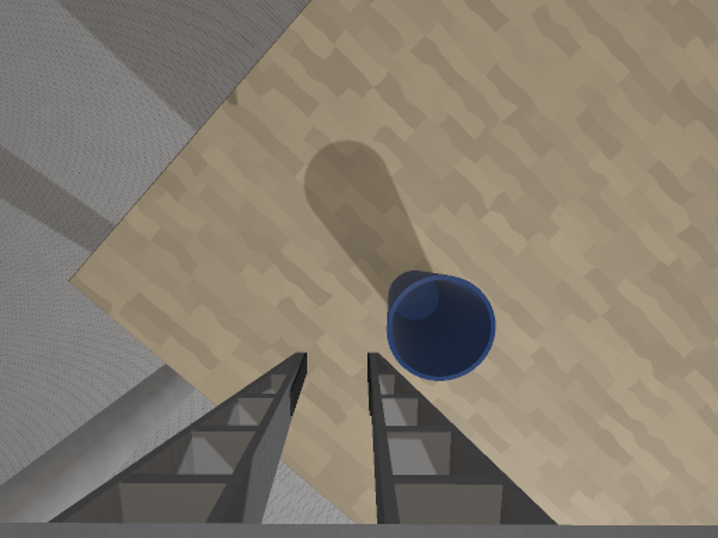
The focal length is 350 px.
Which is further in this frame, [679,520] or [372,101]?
[679,520]

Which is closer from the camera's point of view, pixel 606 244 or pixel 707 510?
pixel 606 244

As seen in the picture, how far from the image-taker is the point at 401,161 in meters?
0.306

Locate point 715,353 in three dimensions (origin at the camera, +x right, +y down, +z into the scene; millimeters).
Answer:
(340, 81, 332)

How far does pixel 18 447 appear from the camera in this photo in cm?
125.7

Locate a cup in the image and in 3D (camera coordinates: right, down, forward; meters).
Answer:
[438, 325], at (0.067, 0.048, 0.294)

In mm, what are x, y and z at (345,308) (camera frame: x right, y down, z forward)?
(-12, 37, 322)

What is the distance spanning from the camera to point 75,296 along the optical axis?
1188mm

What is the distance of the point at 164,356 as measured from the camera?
0.326 metres

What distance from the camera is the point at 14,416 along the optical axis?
1.242 meters

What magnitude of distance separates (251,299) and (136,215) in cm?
12.5

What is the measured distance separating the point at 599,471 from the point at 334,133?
0.414m

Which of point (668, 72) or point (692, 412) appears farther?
point (692, 412)

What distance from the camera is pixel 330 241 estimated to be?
31.4 centimetres

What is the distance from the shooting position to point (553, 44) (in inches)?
11.59

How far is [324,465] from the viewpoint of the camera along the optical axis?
34.2cm

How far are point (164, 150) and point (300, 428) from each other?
1117 mm

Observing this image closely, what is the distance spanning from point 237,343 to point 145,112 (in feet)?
3.702
